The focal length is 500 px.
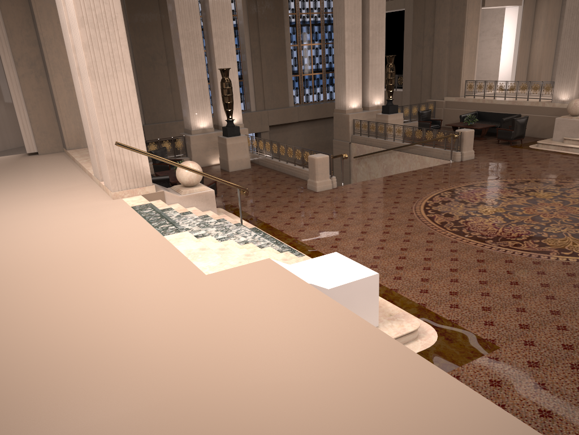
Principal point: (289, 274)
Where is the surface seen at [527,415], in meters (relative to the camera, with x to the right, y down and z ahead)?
(2.12, 1.25, 4.44)

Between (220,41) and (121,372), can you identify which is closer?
(121,372)

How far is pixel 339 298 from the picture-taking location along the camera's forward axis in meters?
5.28

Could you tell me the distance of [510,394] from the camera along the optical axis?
4712 millimetres

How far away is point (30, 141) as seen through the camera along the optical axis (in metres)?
13.3

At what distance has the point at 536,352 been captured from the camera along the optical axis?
5.32 metres

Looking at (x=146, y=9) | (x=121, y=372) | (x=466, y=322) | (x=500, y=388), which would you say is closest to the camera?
(x=121, y=372)

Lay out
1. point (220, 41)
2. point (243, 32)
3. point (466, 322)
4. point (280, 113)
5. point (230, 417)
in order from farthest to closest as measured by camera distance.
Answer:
point (280, 113) > point (243, 32) > point (220, 41) > point (466, 322) > point (230, 417)

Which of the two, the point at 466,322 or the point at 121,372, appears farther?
the point at 466,322

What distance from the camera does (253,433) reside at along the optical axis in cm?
304

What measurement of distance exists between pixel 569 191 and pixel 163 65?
53.8 ft

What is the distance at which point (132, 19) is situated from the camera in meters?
19.4

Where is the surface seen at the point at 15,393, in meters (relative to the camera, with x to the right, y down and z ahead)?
(-1.96, 0.85, 3.57)

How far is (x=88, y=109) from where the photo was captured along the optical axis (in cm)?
846

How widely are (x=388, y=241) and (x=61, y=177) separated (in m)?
7.00

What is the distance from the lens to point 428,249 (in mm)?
8154

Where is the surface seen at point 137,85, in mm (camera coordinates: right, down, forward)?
(-6229, -7735, 20363)

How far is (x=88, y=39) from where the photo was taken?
758cm

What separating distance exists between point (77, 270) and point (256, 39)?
64.0ft

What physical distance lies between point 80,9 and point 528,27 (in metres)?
19.8

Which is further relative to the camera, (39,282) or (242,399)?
(39,282)

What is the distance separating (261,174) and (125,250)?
8301 mm

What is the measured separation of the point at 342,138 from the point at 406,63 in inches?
233
